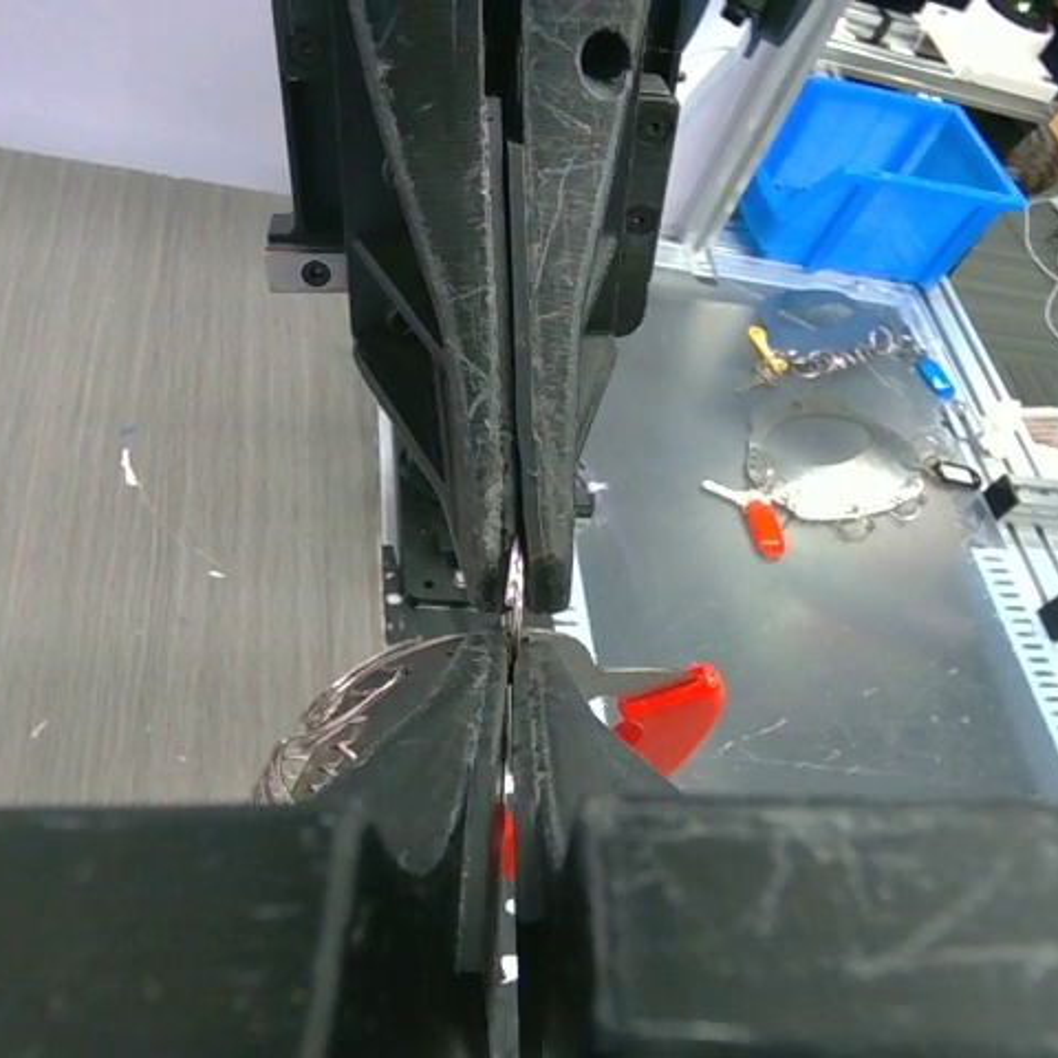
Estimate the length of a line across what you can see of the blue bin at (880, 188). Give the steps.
Real span ~ 18.3 cm
Opposite edges: (866, 274), (906, 96)
Apparent span = sqrt((906 - 866)**2 + (274 - 96)**2) = 182 px
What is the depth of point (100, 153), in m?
0.708
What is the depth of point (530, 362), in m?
0.136
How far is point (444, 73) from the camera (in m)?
0.136
